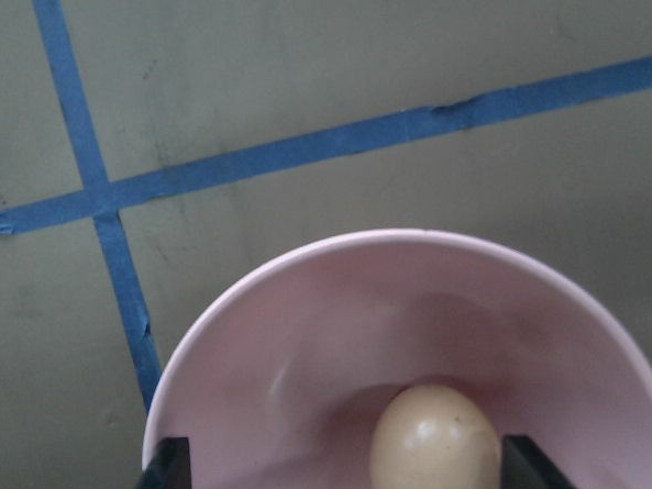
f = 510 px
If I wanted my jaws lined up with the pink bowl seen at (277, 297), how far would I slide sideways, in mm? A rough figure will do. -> left by 20 mm
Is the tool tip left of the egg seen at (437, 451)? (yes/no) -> yes
